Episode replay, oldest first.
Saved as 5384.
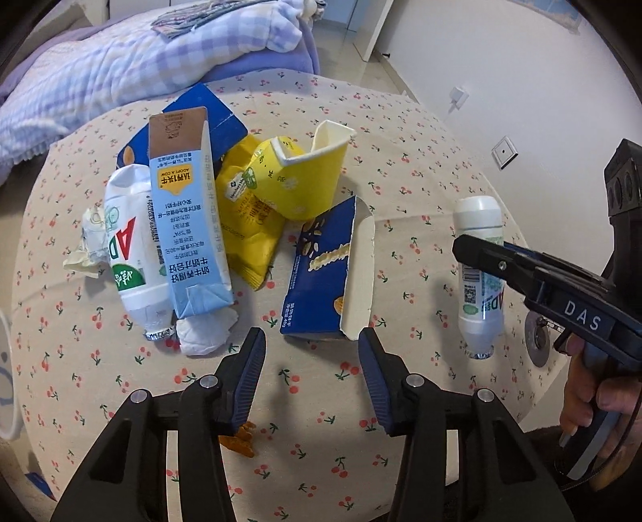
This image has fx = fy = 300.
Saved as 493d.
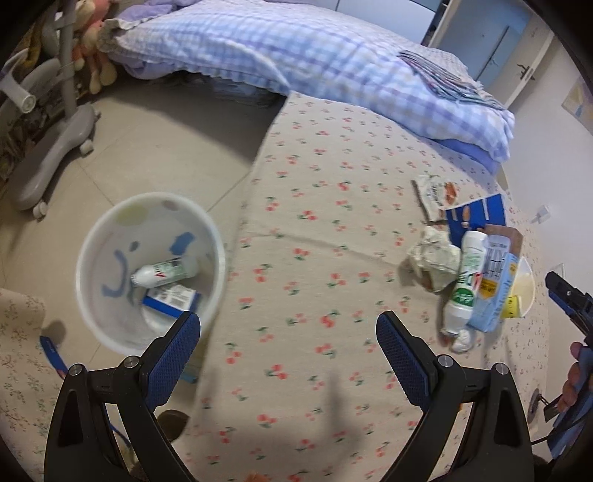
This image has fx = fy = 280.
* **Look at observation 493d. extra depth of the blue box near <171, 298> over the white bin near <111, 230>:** 108 millimetres
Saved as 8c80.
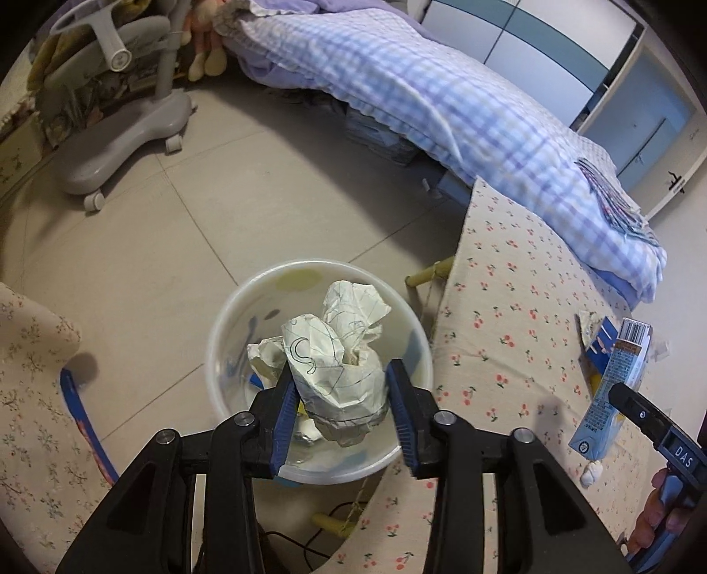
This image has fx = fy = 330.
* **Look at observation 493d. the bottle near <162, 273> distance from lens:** 312 millimetres
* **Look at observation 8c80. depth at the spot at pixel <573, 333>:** 276 millimetres
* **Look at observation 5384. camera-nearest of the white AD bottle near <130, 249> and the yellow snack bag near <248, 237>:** the white AD bottle
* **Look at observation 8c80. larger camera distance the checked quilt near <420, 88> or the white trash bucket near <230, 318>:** the checked quilt
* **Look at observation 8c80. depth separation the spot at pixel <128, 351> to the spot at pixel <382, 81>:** 73 millimetres
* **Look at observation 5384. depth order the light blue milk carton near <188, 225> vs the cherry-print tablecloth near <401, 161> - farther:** the cherry-print tablecloth
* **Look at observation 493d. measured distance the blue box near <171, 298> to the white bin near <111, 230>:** 152 millimetres
